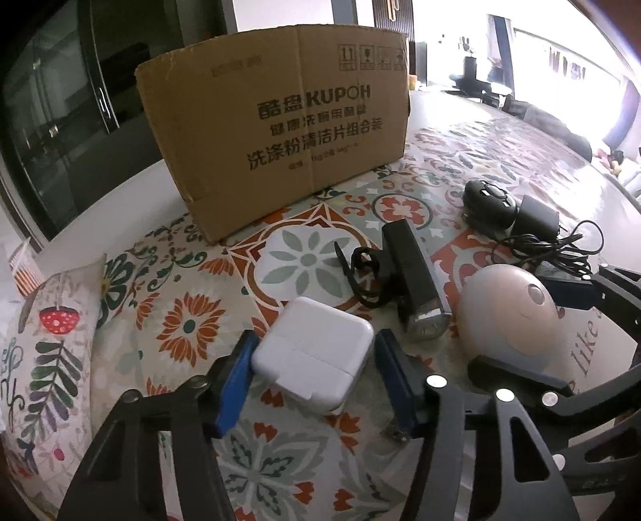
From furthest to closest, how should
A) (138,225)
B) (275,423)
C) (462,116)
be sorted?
1. (462,116)
2. (138,225)
3. (275,423)

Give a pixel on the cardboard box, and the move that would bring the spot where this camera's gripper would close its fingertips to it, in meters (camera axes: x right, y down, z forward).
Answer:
(277, 132), offset (-0.029, -0.135, 0.024)

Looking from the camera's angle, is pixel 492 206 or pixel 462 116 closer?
pixel 492 206

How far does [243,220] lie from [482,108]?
33.50 inches

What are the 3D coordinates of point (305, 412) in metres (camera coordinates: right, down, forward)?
(-0.006, 0.068, 0.107)

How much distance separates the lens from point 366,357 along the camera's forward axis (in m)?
0.101

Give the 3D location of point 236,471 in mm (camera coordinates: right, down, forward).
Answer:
(-40, 98, 87)

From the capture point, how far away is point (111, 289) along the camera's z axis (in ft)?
0.575

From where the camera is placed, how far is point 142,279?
0.178 meters

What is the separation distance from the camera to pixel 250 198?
17.9 cm

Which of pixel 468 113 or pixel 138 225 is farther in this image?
pixel 468 113

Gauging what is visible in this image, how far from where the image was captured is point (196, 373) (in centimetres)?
12.3

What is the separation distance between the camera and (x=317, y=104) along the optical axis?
6.13 inches

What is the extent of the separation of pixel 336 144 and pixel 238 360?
18.3 centimetres

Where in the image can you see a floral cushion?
(48,353)

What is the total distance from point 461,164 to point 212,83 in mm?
287

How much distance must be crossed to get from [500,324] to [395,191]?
16.1 centimetres

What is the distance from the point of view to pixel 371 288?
0.148 meters

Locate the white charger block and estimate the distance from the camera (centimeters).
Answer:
(315, 359), 9.6 centimeters

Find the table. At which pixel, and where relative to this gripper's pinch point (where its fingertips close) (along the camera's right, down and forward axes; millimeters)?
(132,329), offset (-141, 8, 15)

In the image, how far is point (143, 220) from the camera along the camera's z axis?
0.243 meters
